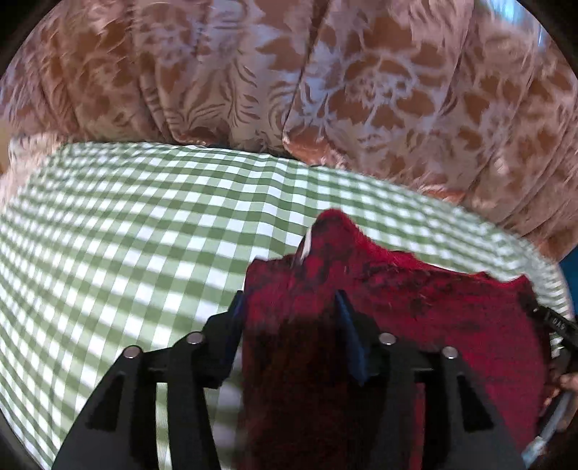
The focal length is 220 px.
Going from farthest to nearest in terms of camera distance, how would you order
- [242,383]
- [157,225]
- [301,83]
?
[301,83] > [157,225] > [242,383]

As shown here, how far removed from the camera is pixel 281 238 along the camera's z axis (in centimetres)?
20.4

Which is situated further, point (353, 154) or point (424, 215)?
point (353, 154)

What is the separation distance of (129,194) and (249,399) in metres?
0.243

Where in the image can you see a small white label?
(305, 248)

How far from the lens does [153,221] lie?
19.1 centimetres

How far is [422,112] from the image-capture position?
0.232 m

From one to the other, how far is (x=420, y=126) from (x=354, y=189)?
15.0 centimetres

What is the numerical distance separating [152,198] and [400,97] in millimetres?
334

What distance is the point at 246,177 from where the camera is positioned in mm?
253

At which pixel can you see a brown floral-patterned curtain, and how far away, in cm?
(289, 79), 21.8 cm

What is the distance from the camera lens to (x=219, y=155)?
276 mm

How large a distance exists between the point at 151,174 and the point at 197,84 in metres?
0.133

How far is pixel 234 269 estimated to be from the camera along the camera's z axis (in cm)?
17.5

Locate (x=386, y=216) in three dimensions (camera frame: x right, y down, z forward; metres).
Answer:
(0.121, -0.033, 0.256)

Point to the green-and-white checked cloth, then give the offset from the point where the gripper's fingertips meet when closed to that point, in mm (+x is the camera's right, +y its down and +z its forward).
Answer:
(144, 235), offset (-137, -41, 49)

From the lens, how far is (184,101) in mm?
241

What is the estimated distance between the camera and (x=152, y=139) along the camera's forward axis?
297 mm

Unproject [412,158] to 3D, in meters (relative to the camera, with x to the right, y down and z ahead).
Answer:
(0.206, -0.138, 0.310)

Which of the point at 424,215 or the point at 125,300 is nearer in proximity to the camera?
the point at 125,300
